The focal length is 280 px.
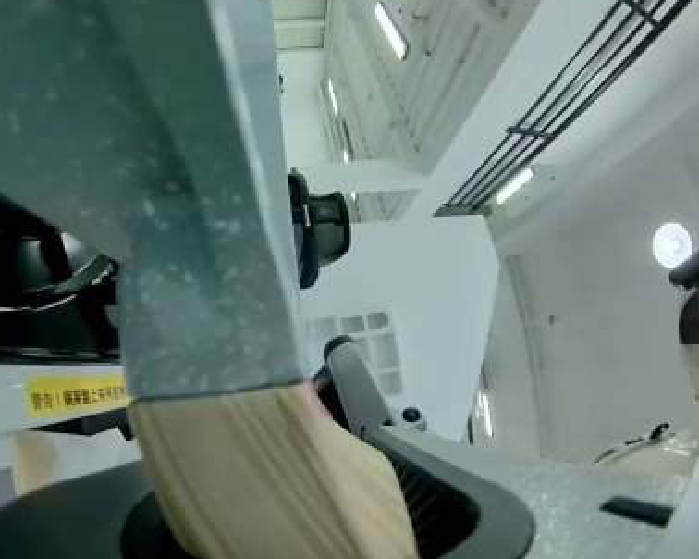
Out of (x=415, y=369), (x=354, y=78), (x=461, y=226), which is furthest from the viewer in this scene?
(x=354, y=78)

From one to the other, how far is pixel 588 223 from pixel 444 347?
305.3cm

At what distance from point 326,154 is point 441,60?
10.839 feet

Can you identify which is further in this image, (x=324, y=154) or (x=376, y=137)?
(x=324, y=154)

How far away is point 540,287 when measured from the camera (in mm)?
4613

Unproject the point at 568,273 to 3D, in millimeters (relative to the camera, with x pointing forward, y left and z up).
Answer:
(3980, -3598, 146)

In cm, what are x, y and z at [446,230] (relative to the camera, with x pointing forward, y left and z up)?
(342.4, -122.2, 62.3)

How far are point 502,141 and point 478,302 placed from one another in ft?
5.939

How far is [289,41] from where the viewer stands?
5111mm

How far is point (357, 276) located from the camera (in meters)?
3.015

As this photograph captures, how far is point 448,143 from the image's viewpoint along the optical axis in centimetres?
217.5

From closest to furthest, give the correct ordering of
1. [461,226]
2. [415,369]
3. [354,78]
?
[415,369] < [461,226] < [354,78]

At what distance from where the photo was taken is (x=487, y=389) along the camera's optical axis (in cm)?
593.8

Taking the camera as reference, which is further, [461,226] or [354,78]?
[354,78]

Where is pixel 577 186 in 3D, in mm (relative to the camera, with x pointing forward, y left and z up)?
(3155, -3094, 1294)

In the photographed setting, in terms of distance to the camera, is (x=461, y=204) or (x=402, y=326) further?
(x=461, y=204)

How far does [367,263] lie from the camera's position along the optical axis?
121.41 inches

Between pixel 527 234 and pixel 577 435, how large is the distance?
11.853 feet

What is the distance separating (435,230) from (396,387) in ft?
6.340

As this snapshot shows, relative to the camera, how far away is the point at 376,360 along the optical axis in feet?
9.134

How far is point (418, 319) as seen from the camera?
3.007 m

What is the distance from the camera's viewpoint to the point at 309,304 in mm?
2829

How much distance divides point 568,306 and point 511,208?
2032 millimetres
